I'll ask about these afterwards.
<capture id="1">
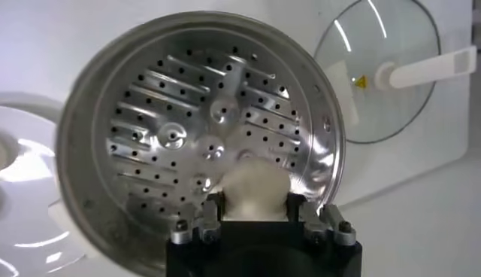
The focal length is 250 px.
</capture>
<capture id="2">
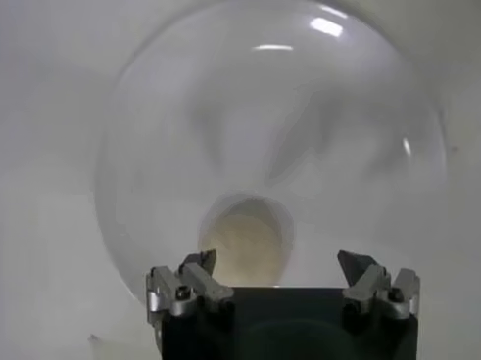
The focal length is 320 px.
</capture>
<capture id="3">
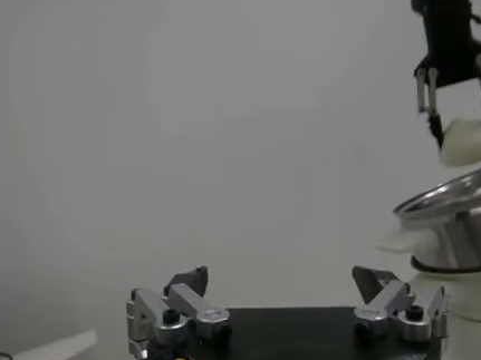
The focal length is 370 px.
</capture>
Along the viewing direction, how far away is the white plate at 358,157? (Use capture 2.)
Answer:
Roughly 30.5cm
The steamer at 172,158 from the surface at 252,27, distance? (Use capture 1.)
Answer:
Roughly 18.7cm
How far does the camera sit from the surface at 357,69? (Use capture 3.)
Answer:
Roughly 69.2cm
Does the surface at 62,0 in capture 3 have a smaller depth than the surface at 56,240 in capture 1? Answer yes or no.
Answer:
No
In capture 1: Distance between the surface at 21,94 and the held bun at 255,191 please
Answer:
Roughly 41.7cm
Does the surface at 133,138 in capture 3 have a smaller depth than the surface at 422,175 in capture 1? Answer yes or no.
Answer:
No
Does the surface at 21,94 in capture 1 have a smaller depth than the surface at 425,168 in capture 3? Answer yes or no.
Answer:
Yes
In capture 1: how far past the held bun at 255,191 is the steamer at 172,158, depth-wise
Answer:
Roughly 9.5cm
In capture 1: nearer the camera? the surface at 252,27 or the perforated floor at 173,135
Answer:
The surface at 252,27
